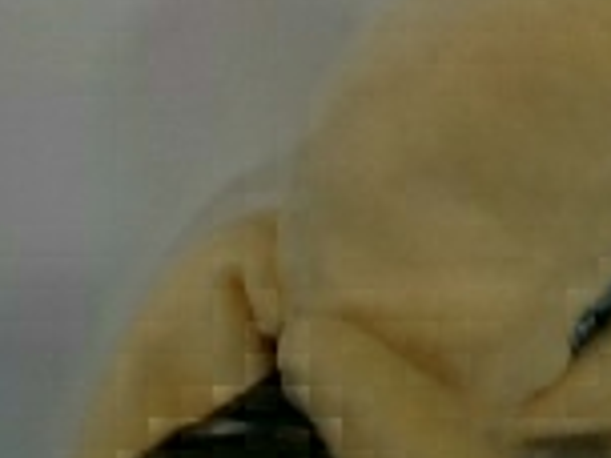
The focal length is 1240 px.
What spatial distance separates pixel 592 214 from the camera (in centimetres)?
15.4

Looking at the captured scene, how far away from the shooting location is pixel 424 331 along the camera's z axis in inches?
5.90

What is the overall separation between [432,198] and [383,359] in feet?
0.066

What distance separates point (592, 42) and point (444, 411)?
0.156ft

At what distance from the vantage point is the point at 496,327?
150mm

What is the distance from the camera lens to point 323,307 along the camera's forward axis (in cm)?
15.2

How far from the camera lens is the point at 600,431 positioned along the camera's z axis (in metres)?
0.157

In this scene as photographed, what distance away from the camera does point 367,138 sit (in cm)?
15.2

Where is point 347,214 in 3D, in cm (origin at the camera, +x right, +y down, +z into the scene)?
(0.5, -0.2, 15.2)

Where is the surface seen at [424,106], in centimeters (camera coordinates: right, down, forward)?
(1.4, -1.5, 15.0)

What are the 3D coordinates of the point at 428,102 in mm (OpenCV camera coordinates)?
(15, -15, 150)

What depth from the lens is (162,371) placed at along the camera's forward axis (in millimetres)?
162

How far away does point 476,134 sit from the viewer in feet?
0.492

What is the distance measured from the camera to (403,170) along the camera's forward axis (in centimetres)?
15.0
